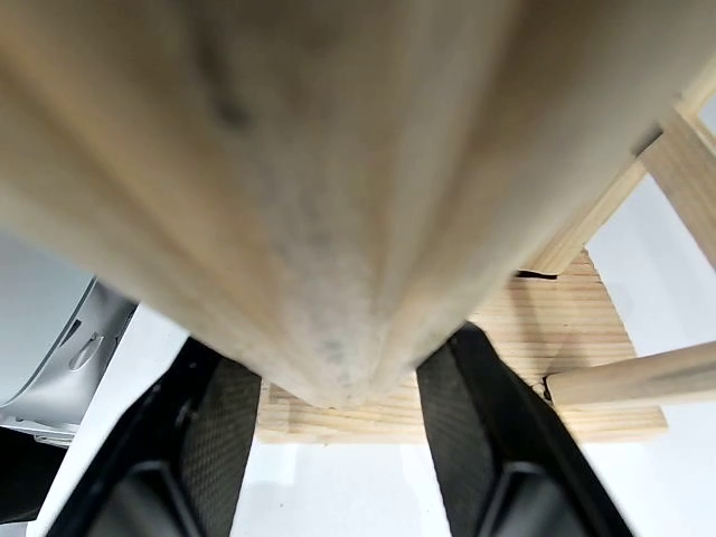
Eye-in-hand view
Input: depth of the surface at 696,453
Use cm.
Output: ~18.1 cm
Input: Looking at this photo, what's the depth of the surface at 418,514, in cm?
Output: ~16.8 cm
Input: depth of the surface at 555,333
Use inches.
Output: ~7.5 in
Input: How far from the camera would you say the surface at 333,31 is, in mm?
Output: ~30 mm
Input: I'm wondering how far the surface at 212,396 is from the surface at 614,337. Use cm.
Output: ~21.2 cm
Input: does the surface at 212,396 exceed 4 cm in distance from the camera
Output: yep
